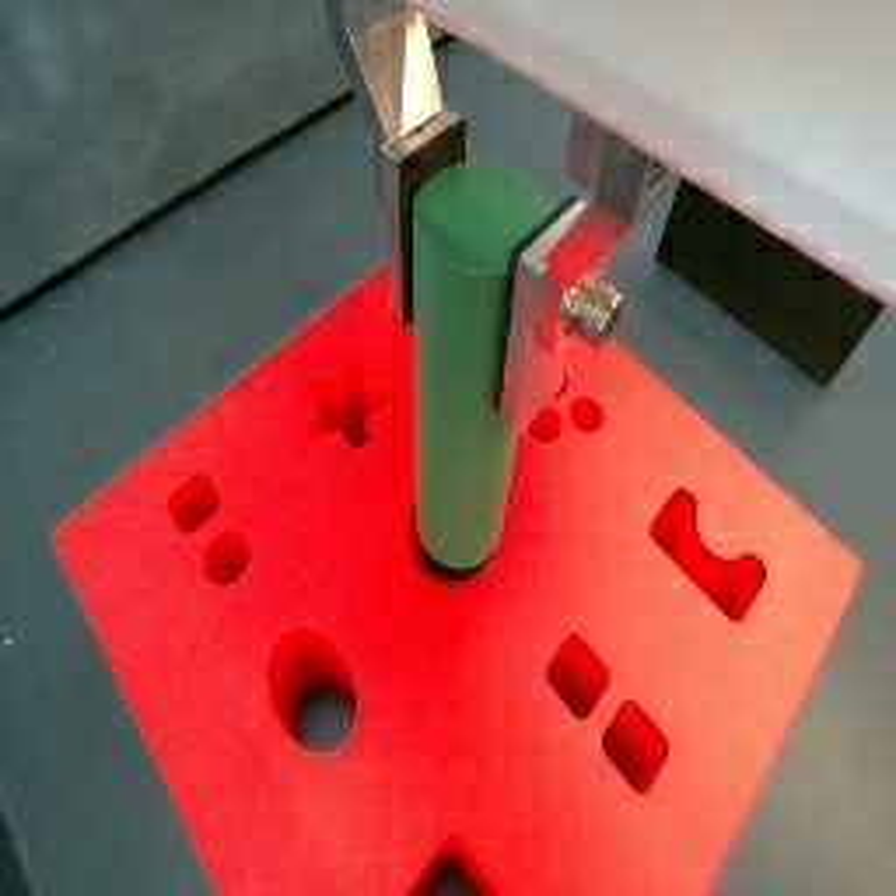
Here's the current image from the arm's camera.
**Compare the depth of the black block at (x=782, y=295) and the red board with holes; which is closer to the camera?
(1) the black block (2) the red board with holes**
2

